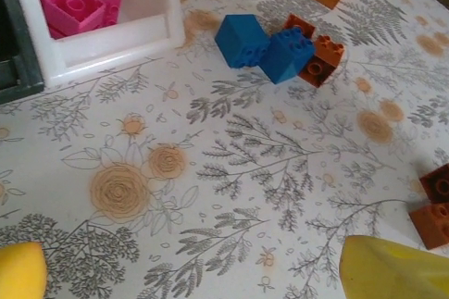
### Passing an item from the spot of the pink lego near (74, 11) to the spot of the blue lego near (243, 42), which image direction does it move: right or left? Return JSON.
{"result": "right"}

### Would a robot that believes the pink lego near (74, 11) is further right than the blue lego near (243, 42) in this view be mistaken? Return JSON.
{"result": "yes"}

